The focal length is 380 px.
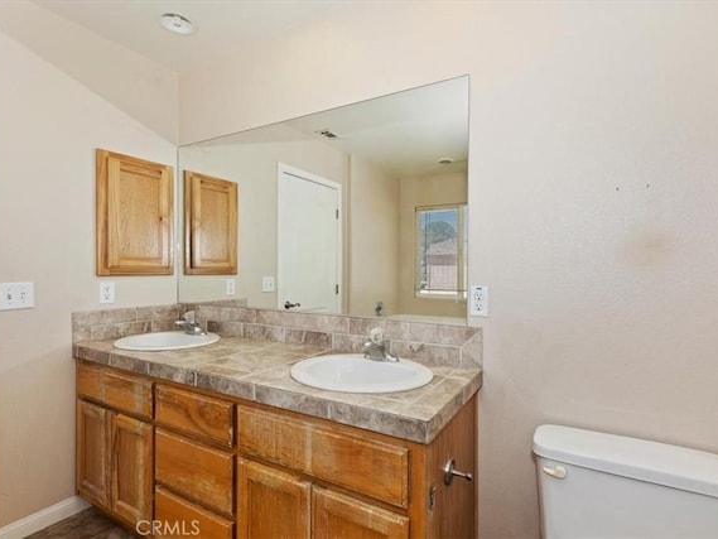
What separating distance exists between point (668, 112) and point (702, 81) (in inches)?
4.4

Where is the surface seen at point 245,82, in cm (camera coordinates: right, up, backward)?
(-61, 101, -210)

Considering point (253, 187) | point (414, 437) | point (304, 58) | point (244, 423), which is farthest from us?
point (253, 187)

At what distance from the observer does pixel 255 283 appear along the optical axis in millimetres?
2176

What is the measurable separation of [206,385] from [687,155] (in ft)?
5.65

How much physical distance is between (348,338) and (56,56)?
190 centimetres

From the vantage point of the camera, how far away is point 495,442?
1399 millimetres

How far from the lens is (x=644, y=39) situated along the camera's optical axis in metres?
1.16

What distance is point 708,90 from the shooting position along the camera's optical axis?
42.8 inches

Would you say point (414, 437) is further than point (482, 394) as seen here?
No

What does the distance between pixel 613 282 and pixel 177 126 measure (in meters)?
2.44

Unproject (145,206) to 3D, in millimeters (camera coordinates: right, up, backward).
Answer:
(-1197, 355, -2210)

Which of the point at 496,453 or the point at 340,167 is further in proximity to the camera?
the point at 340,167

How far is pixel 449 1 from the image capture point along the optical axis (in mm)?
1477

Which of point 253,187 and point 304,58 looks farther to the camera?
point 253,187

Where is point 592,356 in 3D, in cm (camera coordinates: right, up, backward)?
(77, -29, -124)

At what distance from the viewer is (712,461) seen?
1.02 meters

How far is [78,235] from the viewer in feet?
6.38

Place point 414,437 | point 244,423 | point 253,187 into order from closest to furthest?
1. point 414,437
2. point 244,423
3. point 253,187

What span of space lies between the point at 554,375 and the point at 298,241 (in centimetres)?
135

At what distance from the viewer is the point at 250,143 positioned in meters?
2.17

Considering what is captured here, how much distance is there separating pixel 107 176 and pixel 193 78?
0.78 m

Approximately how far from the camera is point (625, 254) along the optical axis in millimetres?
1190
